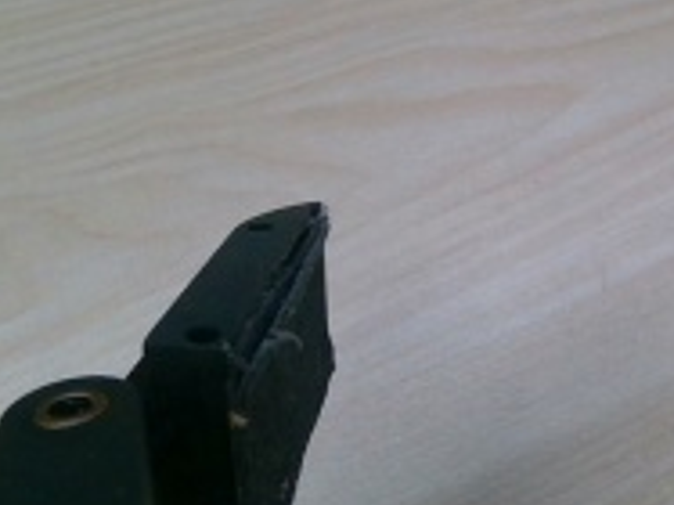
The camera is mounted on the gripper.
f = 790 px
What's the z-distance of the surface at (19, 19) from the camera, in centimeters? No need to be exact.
21 centimeters from the camera.
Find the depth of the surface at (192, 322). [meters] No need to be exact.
Roughly 0.08 meters.
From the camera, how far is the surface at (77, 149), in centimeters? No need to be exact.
19 centimeters.
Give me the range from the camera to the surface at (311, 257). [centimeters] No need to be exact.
Maybe 9 centimeters.
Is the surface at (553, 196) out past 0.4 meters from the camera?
no
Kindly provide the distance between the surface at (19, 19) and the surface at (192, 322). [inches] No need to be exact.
Approximately 6 inches.
